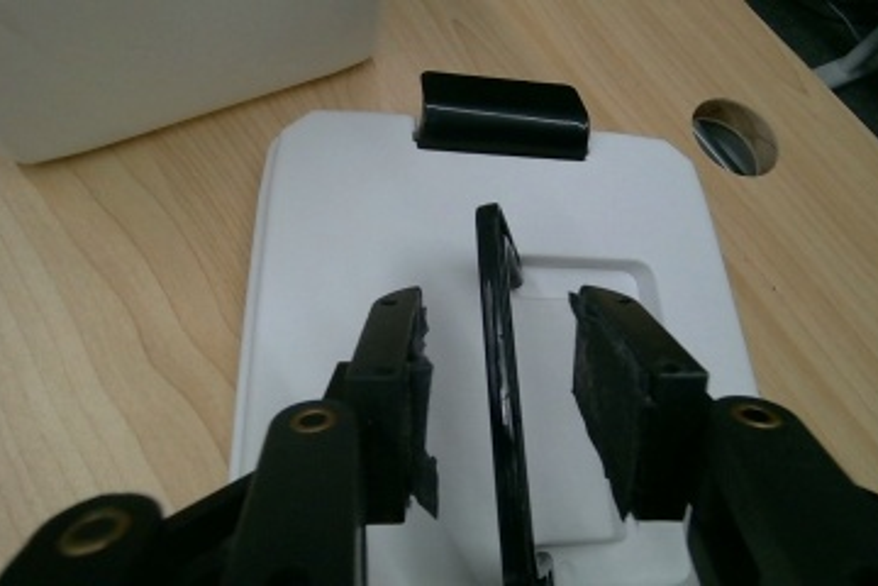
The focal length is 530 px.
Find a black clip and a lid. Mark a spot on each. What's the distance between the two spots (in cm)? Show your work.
Black clip: pixel (501, 113), depth ≈ 20.3 cm
Lid: pixel (342, 208), depth ≈ 18.7 cm
Difference in the image plane ≈ 6.9 cm
Depth difference = 20.3 − 18.7 = 1.6 cm
Total distance = √(difference in the image plane² + depth difference²) = √(6.9² + 1.6²) = 7.1 cm
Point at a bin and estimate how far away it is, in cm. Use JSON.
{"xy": [123, 62], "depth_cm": 17.7}
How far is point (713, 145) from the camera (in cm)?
29.2
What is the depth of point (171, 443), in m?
0.172
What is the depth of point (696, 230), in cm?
21.3
